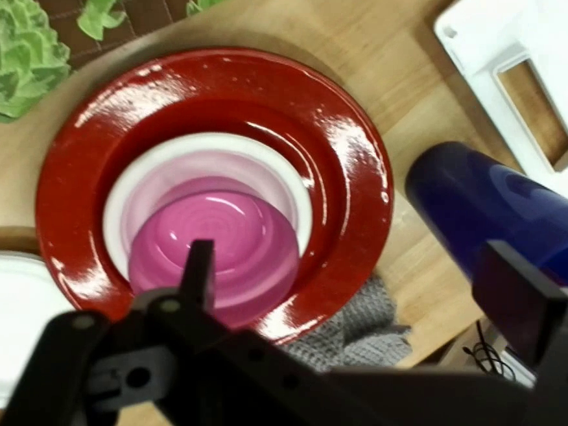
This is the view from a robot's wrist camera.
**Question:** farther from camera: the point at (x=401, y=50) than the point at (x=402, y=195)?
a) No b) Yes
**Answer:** a

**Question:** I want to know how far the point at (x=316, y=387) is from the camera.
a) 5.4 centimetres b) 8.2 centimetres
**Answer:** b

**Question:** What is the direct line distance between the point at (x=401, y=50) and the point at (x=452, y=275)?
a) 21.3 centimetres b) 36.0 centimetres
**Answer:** a

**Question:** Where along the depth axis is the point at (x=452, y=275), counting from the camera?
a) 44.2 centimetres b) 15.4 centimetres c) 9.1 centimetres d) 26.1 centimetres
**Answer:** a

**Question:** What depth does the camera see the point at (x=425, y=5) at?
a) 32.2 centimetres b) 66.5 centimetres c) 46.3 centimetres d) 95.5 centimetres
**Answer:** a

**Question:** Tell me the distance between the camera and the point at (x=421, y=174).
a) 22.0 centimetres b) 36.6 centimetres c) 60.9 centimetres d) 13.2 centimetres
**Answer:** b

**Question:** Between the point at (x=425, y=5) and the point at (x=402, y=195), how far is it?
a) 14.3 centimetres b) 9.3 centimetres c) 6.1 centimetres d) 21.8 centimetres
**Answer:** a

